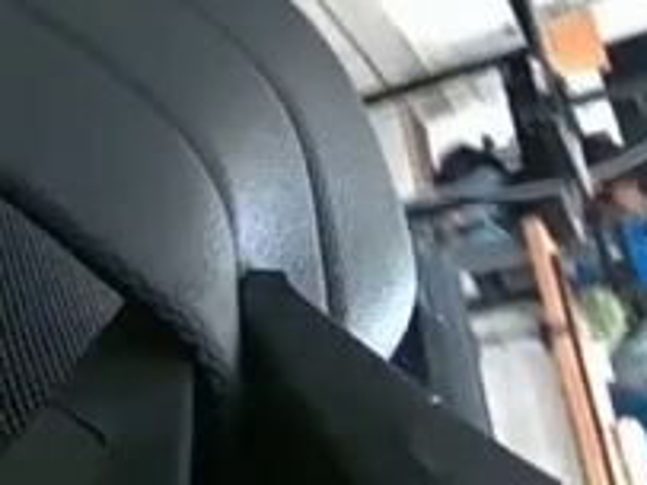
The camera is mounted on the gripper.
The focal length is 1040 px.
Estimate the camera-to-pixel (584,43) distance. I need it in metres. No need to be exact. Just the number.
3.5
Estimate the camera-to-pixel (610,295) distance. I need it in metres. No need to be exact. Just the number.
3.4
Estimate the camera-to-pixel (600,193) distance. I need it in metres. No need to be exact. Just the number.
3.6
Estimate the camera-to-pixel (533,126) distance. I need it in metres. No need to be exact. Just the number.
3.5
